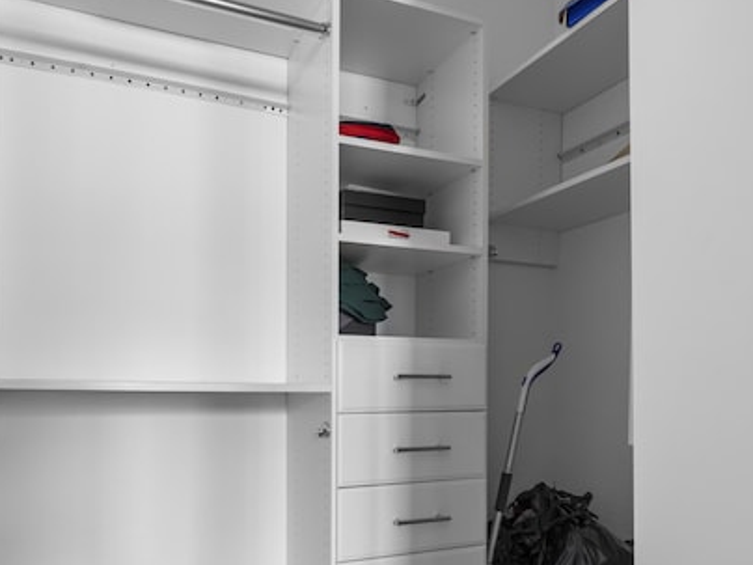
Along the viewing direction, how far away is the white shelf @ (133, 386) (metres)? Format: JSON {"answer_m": 1.319}
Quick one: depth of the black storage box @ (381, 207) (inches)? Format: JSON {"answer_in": 64.2}
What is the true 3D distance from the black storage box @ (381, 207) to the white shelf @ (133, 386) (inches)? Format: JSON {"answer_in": 31.7}
